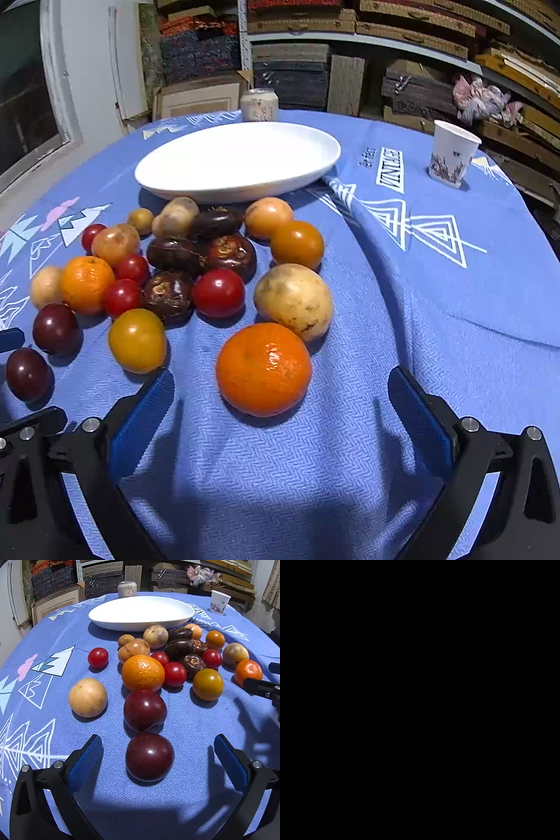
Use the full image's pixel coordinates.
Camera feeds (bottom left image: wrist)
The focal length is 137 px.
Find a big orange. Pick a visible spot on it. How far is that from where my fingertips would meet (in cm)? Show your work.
Where the fingertips would meet: pixel (156, 733), depth: about 13.1 cm
Big orange: pixel (143, 672), depth: about 13.0 cm
Forward = object depth - fingertip depth = 13.0 - 13.1 = -0.1 cm
Right of the fingertips: about -1.3 cm
Down from the fingertips: about -5.9 cm
Straight-line distance = sqrt(forward^2 + right^2 + down^2) = sqrt((-0.1)^2 + (-1.3)^2 + (-5.9)^2) = 6.0 cm
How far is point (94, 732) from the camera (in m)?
0.128
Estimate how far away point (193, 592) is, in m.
1.079
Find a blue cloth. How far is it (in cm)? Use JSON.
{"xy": [193, 729], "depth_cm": 13.6}
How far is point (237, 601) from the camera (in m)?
1.057
